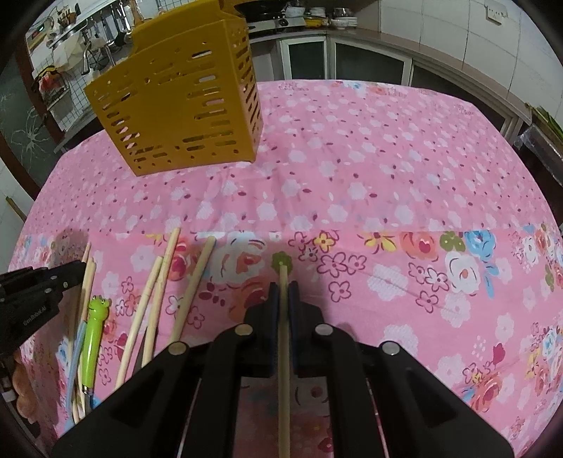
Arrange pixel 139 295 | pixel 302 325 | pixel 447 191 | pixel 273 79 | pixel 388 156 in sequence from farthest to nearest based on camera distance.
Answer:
pixel 273 79
pixel 388 156
pixel 447 191
pixel 139 295
pixel 302 325

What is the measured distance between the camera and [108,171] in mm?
224

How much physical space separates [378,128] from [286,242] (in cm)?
16.9

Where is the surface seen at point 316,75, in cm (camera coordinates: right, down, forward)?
(20.3, -92.3, 103.2)

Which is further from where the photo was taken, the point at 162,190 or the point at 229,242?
the point at 162,190

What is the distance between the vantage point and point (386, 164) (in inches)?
6.75

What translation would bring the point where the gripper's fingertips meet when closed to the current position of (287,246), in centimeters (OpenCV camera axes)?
(0.2, -2.7, 1.1)

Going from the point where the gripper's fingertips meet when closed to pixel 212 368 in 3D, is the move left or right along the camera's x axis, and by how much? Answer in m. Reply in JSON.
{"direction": "left", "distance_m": 0.022}

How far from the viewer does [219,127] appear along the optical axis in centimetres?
16.2

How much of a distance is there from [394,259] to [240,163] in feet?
0.493

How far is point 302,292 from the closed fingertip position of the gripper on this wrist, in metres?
0.012

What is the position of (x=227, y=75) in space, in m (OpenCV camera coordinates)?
(-0.039, -0.112, 0.123)

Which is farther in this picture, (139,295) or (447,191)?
(447,191)

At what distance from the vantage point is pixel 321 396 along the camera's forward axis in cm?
9.1

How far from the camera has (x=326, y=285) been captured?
4.90 inches

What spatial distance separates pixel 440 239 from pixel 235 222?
15.3cm

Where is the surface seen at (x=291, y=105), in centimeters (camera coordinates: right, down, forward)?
(1.1, -15.7, 24.0)

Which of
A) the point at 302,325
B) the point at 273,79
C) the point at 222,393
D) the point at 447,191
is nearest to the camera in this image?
the point at 222,393

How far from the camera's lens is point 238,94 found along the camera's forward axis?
13.7cm

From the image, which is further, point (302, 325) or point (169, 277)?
point (169, 277)

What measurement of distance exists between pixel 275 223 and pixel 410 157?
148 millimetres

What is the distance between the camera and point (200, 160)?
191mm

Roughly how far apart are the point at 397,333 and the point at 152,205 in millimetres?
217

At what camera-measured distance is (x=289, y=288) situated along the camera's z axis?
0.110 metres

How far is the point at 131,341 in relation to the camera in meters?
0.110

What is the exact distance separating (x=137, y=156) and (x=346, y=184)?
0.211m

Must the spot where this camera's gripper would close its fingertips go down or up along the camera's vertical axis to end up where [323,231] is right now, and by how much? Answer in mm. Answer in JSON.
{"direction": "up", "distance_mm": 37}
